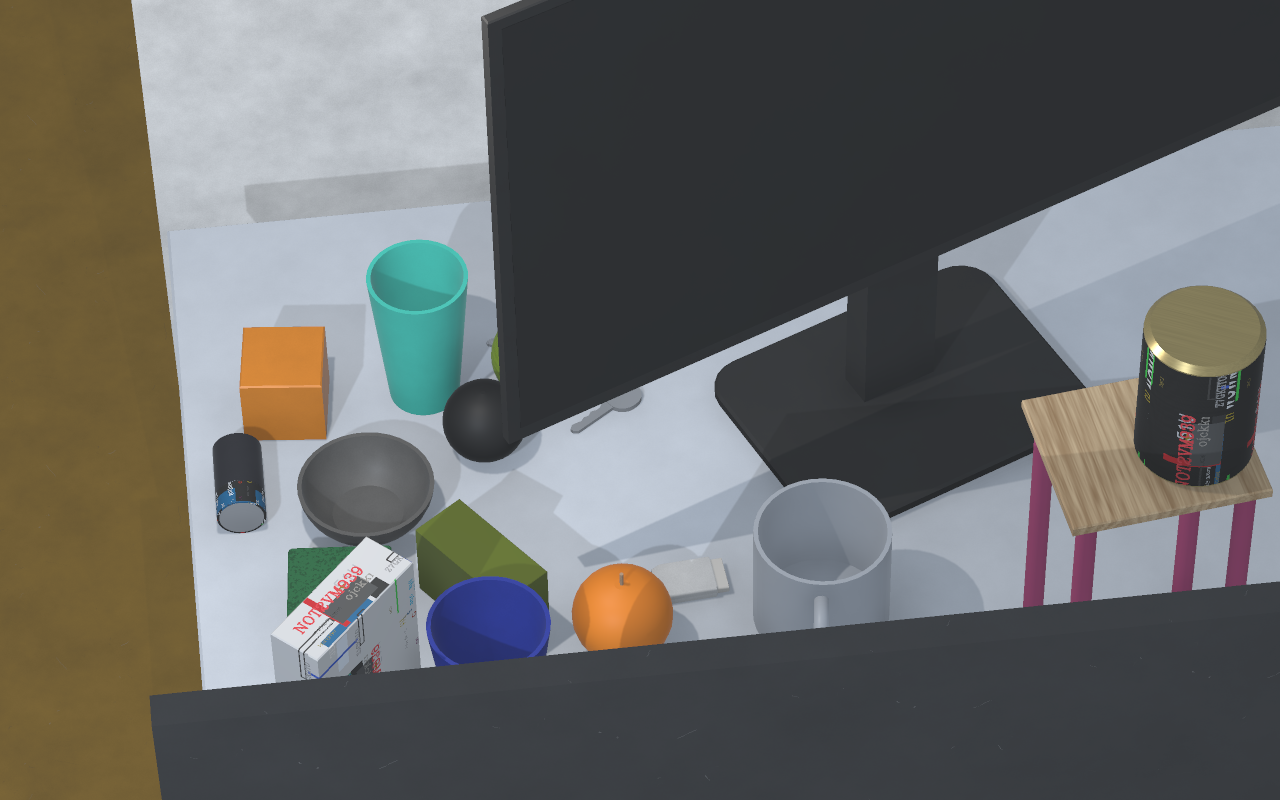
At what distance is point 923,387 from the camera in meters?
3.463

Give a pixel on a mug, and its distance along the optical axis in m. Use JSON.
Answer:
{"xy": [821, 557], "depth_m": 3.370}

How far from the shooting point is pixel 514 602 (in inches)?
128.17

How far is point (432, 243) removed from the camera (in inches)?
134.54

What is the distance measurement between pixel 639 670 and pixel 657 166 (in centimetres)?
62.5

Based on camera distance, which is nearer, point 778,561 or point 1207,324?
point 1207,324

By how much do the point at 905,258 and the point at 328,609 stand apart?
0.481 meters

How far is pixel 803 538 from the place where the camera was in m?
3.353

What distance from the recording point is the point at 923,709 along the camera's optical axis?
8.667 ft

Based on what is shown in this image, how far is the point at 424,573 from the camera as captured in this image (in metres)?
3.346

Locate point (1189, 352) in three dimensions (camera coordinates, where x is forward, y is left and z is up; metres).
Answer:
(3.052, -0.329, 0.028)

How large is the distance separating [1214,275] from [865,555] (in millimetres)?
369

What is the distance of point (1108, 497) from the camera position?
312.2 centimetres

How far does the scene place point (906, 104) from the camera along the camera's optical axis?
3242 mm

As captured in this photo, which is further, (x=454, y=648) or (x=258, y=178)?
(x=258, y=178)

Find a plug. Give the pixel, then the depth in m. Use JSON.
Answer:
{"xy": [693, 578], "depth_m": 3.355}

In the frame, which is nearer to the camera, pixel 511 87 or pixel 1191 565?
pixel 511 87

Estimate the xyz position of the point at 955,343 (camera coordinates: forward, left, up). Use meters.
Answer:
(3.489, -0.216, 0.039)

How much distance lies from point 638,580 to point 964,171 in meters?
0.342
